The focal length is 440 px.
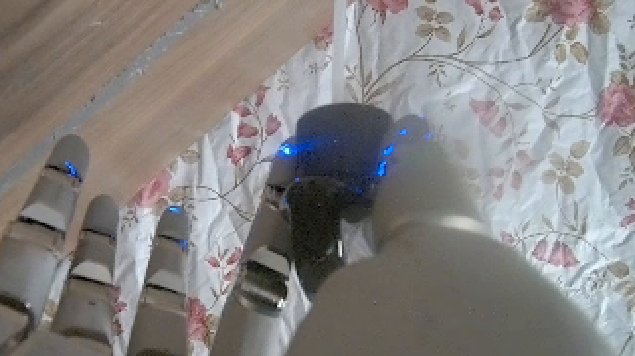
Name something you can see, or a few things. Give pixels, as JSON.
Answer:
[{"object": "black nozzle", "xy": [337, 165]}]

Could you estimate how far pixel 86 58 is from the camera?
21.5 cm

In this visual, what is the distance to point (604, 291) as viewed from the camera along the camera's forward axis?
60.7 centimetres

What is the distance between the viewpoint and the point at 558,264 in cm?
60.3

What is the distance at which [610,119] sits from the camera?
63.2 centimetres

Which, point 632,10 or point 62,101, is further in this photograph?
point 632,10

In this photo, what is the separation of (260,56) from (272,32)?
0.119 feet

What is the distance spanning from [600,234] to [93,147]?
1.923ft

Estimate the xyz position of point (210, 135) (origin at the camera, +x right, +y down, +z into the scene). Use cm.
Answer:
(-13.0, -4.7, 53.1)

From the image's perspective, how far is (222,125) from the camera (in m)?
0.536

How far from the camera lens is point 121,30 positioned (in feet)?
0.735

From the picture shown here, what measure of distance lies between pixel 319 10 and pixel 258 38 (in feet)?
0.399

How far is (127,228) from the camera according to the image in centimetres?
48.2

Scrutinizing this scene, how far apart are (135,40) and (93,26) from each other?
4.0 cm

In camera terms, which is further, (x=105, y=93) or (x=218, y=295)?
(x=218, y=295)

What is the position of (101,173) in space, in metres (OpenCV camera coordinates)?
(-0.178, -0.006, 0.343)

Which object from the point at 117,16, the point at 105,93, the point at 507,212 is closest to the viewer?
the point at 117,16

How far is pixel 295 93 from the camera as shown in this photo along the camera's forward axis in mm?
564
